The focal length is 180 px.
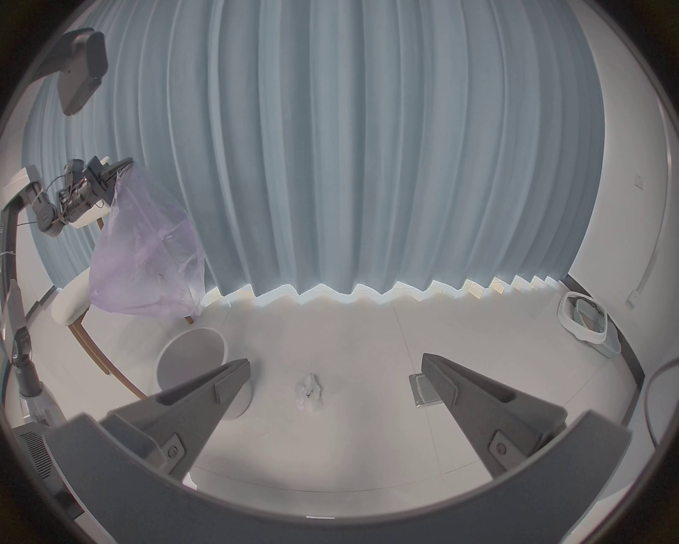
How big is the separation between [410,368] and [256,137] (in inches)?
37.42

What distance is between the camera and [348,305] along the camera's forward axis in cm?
80.3

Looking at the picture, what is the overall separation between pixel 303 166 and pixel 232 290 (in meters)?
0.667

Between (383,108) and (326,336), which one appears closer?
(383,108)

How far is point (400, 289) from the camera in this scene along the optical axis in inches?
34.40

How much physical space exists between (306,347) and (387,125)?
2.619ft

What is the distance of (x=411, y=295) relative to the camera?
839 millimetres

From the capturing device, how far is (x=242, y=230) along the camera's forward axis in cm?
63.8

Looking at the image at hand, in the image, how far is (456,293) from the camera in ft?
2.723

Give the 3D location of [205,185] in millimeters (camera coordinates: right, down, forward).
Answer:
(-510, -335, 563)

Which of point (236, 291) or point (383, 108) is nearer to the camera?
point (383, 108)

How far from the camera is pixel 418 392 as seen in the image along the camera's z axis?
47.4 centimetres

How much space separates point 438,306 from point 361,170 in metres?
0.663

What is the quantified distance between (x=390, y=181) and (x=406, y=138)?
148 mm

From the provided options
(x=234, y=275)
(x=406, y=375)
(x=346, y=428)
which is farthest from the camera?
(x=234, y=275)

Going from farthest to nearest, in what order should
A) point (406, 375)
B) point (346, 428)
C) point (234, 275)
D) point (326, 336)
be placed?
1. point (234, 275)
2. point (326, 336)
3. point (406, 375)
4. point (346, 428)

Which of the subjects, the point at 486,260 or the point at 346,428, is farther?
the point at 486,260

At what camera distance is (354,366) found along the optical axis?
1.866 feet

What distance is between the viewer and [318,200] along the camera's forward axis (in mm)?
657

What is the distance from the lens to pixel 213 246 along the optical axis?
27.03 inches

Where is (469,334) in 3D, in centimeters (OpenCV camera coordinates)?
(53.9, 25.4, 62.4)

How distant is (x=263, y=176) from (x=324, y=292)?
56.8cm

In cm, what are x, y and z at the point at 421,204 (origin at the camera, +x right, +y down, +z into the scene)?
(31.6, -25.6, 63.0)
